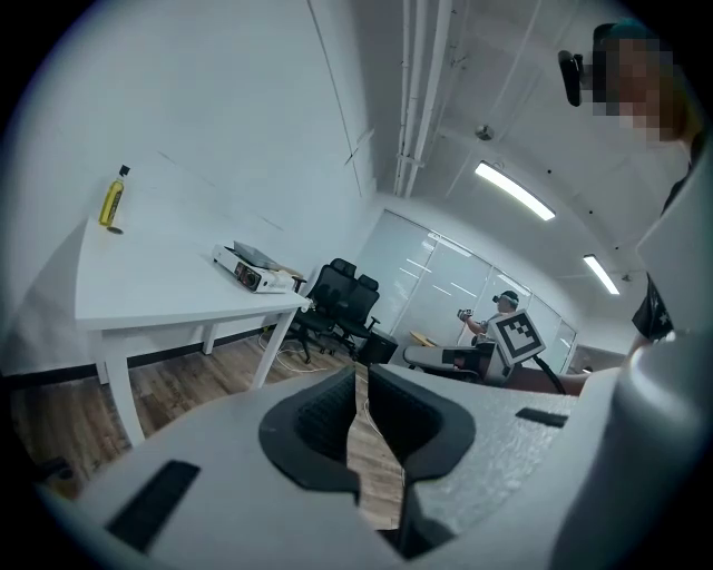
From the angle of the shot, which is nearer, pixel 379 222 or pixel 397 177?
pixel 397 177

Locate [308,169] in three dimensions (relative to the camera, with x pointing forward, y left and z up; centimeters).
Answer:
(118.1, 40.7, 93.8)

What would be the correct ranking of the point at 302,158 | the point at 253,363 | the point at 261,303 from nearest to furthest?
the point at 261,303, the point at 302,158, the point at 253,363

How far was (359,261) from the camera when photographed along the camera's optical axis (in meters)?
2.95

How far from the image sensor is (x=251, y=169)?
0.76m

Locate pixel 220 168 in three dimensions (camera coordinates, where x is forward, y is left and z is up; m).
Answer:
(0.597, 0.688, 0.582)

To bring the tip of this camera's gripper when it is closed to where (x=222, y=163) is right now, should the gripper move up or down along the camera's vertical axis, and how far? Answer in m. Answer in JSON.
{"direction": "up", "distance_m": 0.661}

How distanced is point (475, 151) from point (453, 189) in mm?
832

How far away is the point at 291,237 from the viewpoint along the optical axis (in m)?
1.45

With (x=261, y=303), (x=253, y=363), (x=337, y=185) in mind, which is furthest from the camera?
(x=337, y=185)

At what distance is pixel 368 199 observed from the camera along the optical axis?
2.77 m

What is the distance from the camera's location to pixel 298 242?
158.5 centimetres

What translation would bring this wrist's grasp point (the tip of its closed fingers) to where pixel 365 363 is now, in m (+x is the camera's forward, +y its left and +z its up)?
(2.367, -0.111, -1.167)

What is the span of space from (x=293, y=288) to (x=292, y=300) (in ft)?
3.79

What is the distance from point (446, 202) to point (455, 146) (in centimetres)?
99.6

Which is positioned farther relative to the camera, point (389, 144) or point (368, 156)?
point (389, 144)

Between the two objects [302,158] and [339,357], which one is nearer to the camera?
[302,158]

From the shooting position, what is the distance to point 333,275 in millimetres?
2161

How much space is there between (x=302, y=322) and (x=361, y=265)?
5.320 ft

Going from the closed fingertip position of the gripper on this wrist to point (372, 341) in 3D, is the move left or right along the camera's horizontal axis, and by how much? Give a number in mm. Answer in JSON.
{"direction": "right", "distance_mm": 210}

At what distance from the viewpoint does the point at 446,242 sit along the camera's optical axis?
2740 millimetres

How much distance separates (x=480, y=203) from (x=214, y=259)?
3881 millimetres

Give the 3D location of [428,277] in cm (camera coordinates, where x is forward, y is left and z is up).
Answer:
(276.9, -120.2, 12.7)

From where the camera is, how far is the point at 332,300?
211.0cm

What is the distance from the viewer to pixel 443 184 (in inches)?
107.37

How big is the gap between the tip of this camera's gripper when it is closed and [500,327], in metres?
0.19

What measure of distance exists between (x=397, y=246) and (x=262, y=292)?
257.8cm
